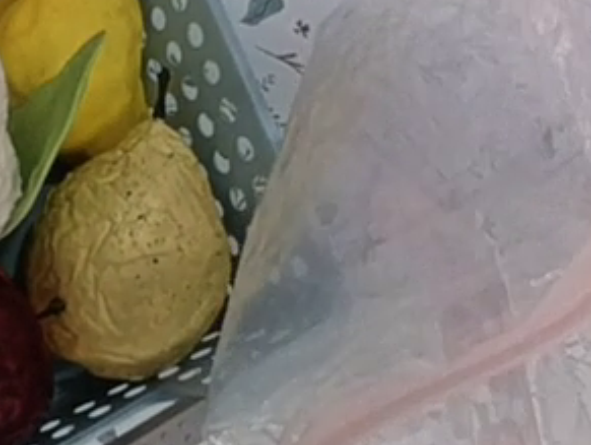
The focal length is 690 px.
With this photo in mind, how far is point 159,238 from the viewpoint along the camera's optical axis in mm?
209

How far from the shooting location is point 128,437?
0.185 m

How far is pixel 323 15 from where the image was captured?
14.92 inches

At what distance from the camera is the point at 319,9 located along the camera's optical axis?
1.244 feet

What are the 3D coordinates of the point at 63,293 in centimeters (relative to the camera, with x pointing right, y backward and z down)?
(-7.2, -20.7, 2.3)

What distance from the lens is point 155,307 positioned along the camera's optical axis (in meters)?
0.210

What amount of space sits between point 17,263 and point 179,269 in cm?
6.7

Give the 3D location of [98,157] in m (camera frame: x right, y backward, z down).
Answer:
(-0.066, -0.226, -0.021)

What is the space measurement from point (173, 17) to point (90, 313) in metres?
0.110

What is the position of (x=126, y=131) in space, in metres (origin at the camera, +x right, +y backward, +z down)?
(-0.059, -0.237, -0.032)

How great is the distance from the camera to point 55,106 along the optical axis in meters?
0.195

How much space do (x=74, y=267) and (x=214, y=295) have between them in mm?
50

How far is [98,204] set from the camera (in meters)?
0.210

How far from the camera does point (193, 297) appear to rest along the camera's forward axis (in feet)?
0.720

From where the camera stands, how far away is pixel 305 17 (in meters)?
0.371

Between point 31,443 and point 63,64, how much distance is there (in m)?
0.122
